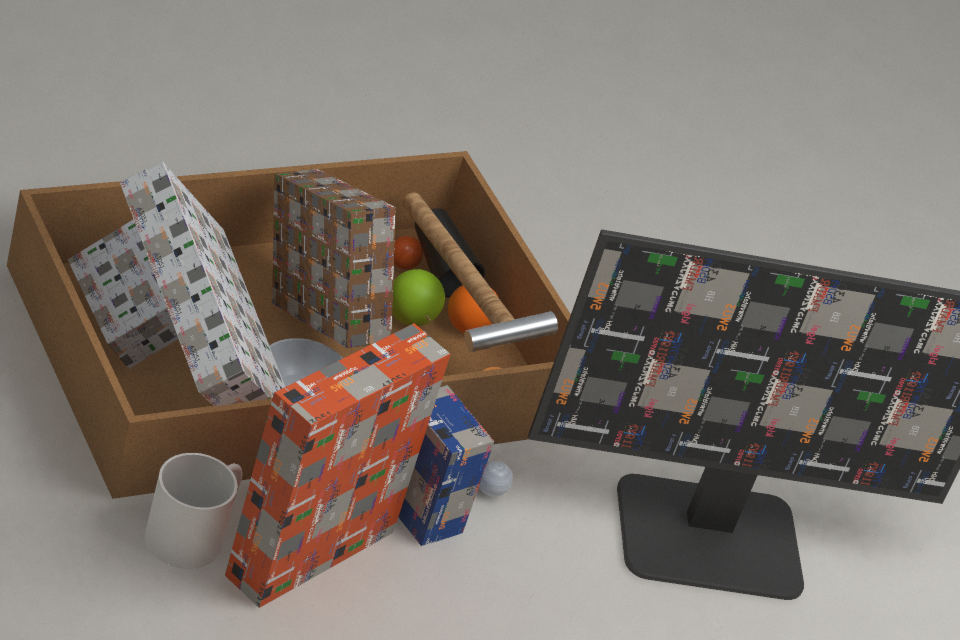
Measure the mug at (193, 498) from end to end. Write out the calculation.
True span: about 12.8 cm
Edge pixels: (174, 566), (206, 455)
Apparent span = sqrt((206 - 174)^2 + (566 - 455)^2) = 116 px
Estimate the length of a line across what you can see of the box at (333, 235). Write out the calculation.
True span: about 19.8 cm
Edge pixels: (332, 338), (335, 178)
Apparent span = sqrt((335 - 332)^2 + (338 - 178)^2) = 160 px
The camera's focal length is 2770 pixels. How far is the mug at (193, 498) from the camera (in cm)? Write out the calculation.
Depth = focal length * true span / apparent span = 2770 * 12.8 / 116 = 305.7 cm
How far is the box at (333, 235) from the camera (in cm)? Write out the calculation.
Depth = focal length * true span / apparent span = 2770 * 19.8 / 160 = 342.8 cm
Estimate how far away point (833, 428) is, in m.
3.184
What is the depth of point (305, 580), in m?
3.084
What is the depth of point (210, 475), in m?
3.076
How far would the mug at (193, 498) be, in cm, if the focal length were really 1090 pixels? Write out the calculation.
Depth = focal length * true span / apparent span = 1090 * 12.8 / 116 = 120.3 cm
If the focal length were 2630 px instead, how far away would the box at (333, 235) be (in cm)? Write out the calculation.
Depth = focal length * true span / apparent span = 2630 * 19.8 / 160 = 325.5 cm
